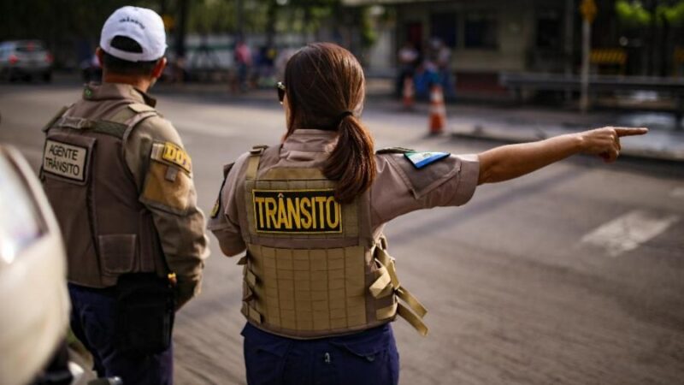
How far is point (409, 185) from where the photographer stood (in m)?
2.31

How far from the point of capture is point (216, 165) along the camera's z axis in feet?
37.9

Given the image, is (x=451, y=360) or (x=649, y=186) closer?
(x=451, y=360)

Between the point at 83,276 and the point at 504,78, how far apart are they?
65.2 feet

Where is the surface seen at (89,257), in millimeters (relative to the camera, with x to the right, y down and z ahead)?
(-915, 237, 2928)

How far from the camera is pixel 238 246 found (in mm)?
2576

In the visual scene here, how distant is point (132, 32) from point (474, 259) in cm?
457

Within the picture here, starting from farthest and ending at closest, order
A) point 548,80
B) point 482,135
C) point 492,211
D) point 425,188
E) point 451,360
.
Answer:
point 548,80, point 482,135, point 492,211, point 451,360, point 425,188

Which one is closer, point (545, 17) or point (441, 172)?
point (441, 172)

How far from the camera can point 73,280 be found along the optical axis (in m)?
2.97

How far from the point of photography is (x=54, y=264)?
1.40 m

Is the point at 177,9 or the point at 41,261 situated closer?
the point at 41,261

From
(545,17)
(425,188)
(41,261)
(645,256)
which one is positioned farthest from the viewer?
(545,17)

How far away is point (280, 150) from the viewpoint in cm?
239

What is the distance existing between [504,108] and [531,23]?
4.32m

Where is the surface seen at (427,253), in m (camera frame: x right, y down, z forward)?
(0.75, 0.54, 7.12)

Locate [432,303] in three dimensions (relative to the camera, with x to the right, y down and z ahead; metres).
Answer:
(0.65, 0.80, 5.85)

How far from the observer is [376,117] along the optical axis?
1884cm

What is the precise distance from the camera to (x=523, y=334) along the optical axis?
17.1ft

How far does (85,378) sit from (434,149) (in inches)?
466

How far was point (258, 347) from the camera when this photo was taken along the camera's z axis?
2428 millimetres

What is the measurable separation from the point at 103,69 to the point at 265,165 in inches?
41.8

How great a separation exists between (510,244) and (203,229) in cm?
487
